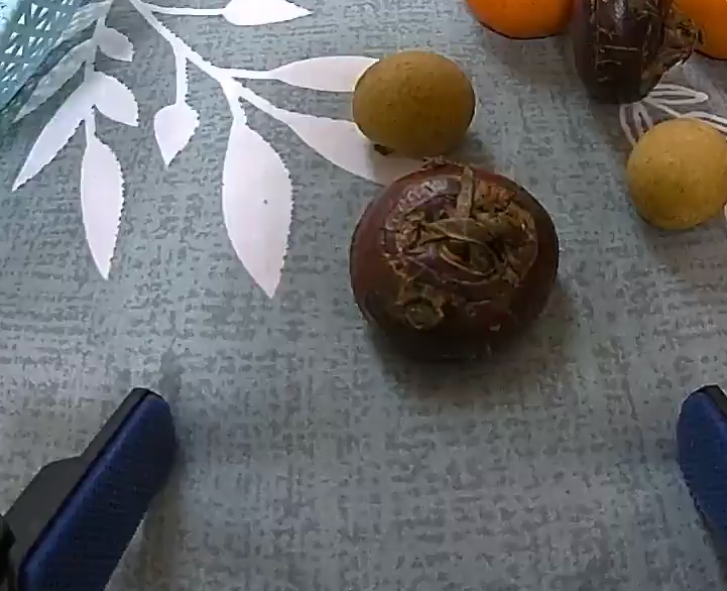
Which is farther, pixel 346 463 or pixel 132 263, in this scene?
pixel 132 263

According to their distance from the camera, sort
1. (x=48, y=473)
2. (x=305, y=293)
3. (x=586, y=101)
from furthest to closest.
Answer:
1. (x=586, y=101)
2. (x=305, y=293)
3. (x=48, y=473)

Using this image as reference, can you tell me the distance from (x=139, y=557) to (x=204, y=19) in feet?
0.531

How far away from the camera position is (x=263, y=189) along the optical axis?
147 millimetres

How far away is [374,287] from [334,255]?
2.4 centimetres

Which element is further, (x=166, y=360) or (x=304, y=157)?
(x=304, y=157)

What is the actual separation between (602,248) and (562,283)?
1.4 centimetres

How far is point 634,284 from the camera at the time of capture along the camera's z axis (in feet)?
0.413

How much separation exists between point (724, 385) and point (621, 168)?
0.060m

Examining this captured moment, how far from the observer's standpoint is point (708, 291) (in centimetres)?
12.3

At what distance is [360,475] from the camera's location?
11.1cm

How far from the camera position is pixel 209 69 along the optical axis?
17.2 centimetres

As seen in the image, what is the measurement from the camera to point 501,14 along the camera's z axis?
159 mm

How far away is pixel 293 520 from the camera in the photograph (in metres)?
0.107

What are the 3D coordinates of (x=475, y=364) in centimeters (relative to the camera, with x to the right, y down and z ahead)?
(2.2, 1.4, 12.0)

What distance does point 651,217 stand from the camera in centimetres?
12.6

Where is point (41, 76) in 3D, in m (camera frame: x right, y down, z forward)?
(-0.112, -0.071, 0.183)

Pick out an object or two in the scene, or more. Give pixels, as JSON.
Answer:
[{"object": "dark brown water chestnut", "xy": [454, 260]}]
